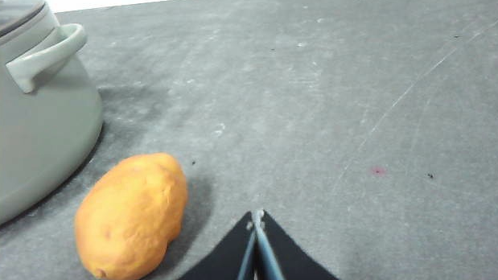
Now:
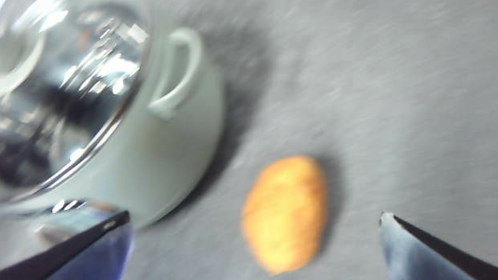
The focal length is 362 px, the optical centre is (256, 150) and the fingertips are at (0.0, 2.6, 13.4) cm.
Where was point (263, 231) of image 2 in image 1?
[99, 210]
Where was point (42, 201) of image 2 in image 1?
out of view
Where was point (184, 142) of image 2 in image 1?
[47, 130]
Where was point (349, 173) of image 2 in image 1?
[217, 192]
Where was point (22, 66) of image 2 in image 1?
out of view
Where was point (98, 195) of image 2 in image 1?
out of view
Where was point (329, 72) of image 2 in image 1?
[214, 118]
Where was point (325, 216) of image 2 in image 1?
[181, 215]
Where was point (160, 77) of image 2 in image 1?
[33, 48]
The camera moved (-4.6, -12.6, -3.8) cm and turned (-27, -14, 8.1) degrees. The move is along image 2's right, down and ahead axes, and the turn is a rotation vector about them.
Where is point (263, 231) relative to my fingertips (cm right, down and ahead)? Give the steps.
In image 1: (99, 210)
Lens distortion: small
With the camera's turn undone = (99, 210) rotated by (27, 14, -8.1) degrees = (192, 52)
Shift in y = 52 − 231 = -179 px
Pixels from centre = 52 − 150 = -98 px
Depth = (focal length × move down − pixels from centre × move ahead) ÷ shift = (362 × (-12.6) − (-98) × (-3.8)) ÷ (-179) = (-4561.2 − 372.4) ÷ (-179) = -4933.6 ÷ (-179) = 27.6 cm
Right of the camera = (x − centre x) × depth ÷ focal length = (263 − 256) × 27.6 ÷ 362 = 0.5 cm
Down from the camera = (y − centre y) × depth ÷ focal length = (231 − 150) × 27.6 ÷ 362 = 6.2 cm
From the fingertips = (right, down, depth) − fingertips = (0.5, 6.2, 27.6) − (0.0, 2.6, 13.4) = (0.5, 3.6, 14.2) cm
If I closed now, would that point be between the fingertips? no
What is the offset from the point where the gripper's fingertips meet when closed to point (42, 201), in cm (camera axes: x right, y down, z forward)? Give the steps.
In image 1: out of view, so can't triangulate
Estimated depth ≈ 28.0 cm
Right of the camera = (x − centre x) × depth ÷ focal length = (42 − 256) × 28.0 ÷ 362 = -16.6 cm
Down from the camera = (y − centre y) × depth ÷ focal length = (201 − 150) × 28.0 ÷ 362 = 3.9 cm
From the fingertips = (right, down, depth) − fingertips = (-16.6, 3.9, 28.0) − (0.0, 2.6, 13.4) = (-16.6, 1.3, 14.6) cm
If I closed now, would that point be between the fingertips? no
